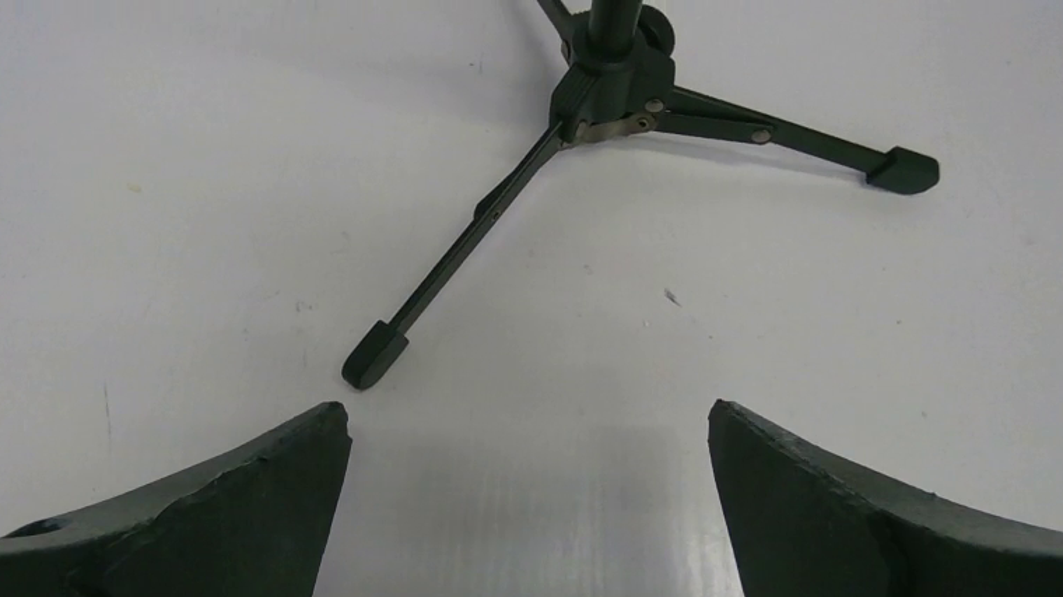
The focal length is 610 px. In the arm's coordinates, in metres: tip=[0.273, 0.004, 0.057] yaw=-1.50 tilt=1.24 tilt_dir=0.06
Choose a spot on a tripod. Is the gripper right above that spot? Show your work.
Tripod: pixel (618, 98)
Going straight down, the gripper lands at: (530, 445)
Gap right in the image ≈ 0.026 m
Gap up in the image ≈ 0.103 m
Image right, in the arm's axes = (cos(yaw), sin(yaw)) = (cos(-1.50), sin(-1.50)) = (0.071, -0.997)
Image up, in the arm's axes = (-sin(yaw), cos(yaw)) = (0.997, 0.071)
Move = gap right · image right + gap up · image up = 0.026 · (0.071, -0.997) + 0.103 · (0.997, 0.071) = (0.105, -0.019) m
New position = tip + move = (0.273, 0.004) + (0.105, -0.019) = (0.378, -0.015) m
Length of the move = √(0.105² + (-0.019)²) = 0.107 m
Lined up (within 0.02 m)? 0.107 ≥ 0.02, so no
